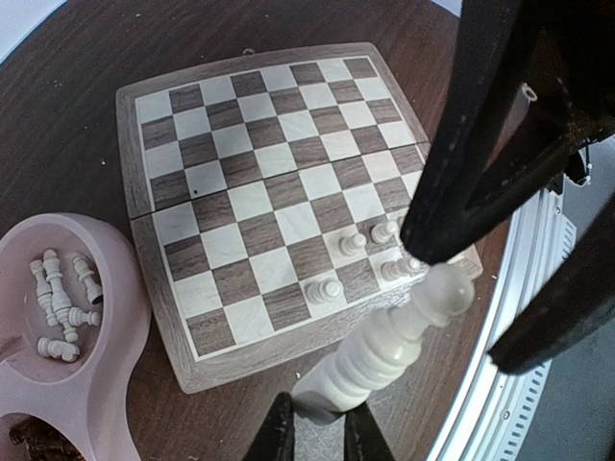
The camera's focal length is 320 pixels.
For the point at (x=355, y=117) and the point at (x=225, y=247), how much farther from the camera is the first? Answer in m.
0.053 m

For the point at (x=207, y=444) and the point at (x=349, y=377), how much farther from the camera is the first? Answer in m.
0.152 m

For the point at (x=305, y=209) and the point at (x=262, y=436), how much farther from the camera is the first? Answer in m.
0.195 m

